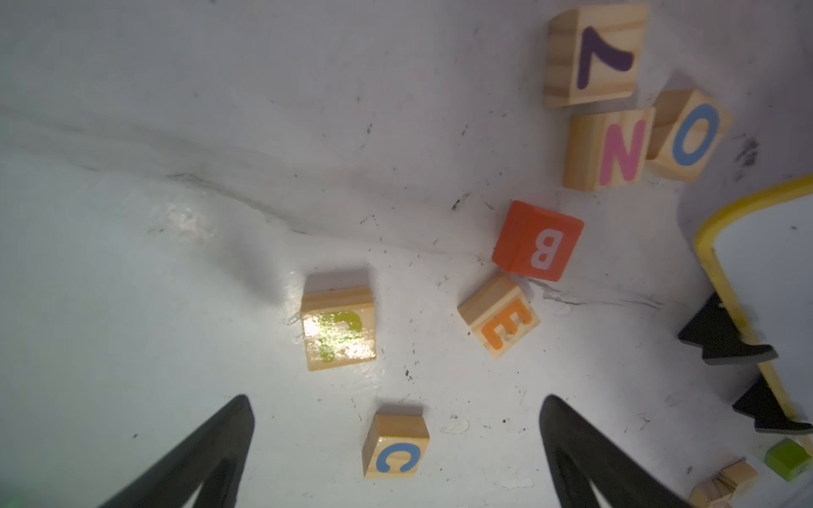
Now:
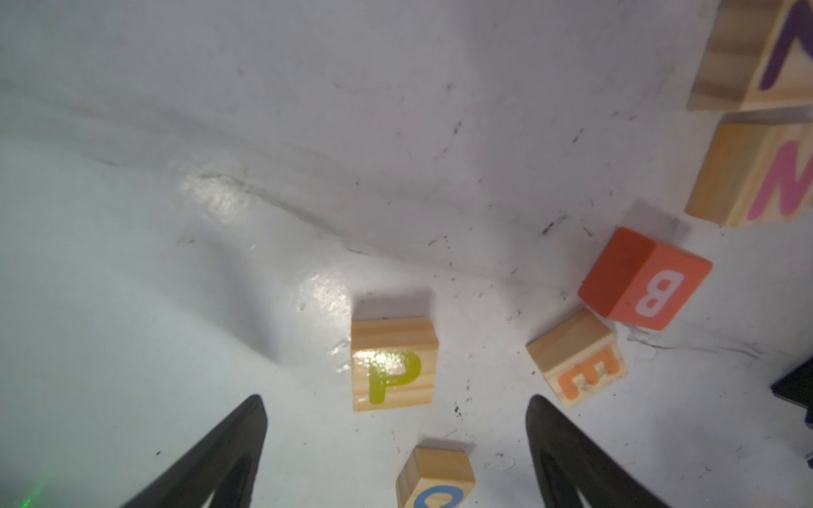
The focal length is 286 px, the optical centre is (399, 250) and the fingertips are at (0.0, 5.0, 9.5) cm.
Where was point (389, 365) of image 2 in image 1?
[336, 327]
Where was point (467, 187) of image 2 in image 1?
[384, 174]
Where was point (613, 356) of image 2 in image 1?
[523, 307]
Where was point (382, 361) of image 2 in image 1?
[329, 325]
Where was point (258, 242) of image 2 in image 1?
[218, 228]
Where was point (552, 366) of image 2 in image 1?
[474, 319]
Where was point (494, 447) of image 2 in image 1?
[447, 409]
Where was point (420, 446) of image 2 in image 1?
[379, 413]
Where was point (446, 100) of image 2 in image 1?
[357, 107]
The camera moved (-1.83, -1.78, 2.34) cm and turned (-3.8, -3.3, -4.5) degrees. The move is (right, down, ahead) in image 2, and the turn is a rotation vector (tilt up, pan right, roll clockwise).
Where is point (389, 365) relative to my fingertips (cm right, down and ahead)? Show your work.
Match in image 1: (336, 327)
Lens distortion: small
Corrected for the turn = (336, 327) rotated by (3.8, 3.3, 4.5) degrees = (349, 302)
Disparity in y = 302 − 365 = -63 px
Pixels from centre = 302 − 250 = 52 px
Depth = (focal length × move down − pixels from centre × move ahead) ÷ disparity = (286 × (-1.78) − 52 × 2.34) ÷ (-63) = (-509.08 − 121.68) ÷ (-63) = -630.76 ÷ (-63) = 10.0 cm
Right of the camera ≈ -0.4 cm
Down from the camera ≈ 3.8 cm
Offset = (right, down, depth) − fingertips = (-0.4, 3.8, 10.0) − (0.0, 5.0, 9.5) = (-0.4, -1.2, 0.5) cm
Would the fingertips close on that exact spot? maybe
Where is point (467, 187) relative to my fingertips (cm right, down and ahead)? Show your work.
Match in image 1: (384, 174)
Lens distortion: small
Corrected for the turn = (384, 174) rotated by (3.8, 3.3, 4.5) degrees = (407, 153)
Disparity in x = 407 − 467 = -60 px
Pixels from centre = 407 − 399 = 8 px
Depth = (focal length × move right − pixels from centre × move ahead) ÷ disparity = (286 × (-1.83) − 8 × 2.34) ÷ (-60) = (-523.38 − 18.72) ÷ (-60) = -542.1 ÷ (-60) = 9.0 cm
Right of the camera = (x − centre x) × depth ÷ focal length = (467 − 399) × 9.0 ÷ 286 = 2.1 cm
Down from the camera = (y − centre y) × depth ÷ focal length = (187 − 250) × 9.0 ÷ 286 = -2.0 cm
Offset = (right, down, depth) − fingertips = (2.1, -2.0, 9.0) − (0.0, 5.0, 9.5) = (2.1, -7.0, -0.5) cm
Would the fingertips close on that exact spot? no
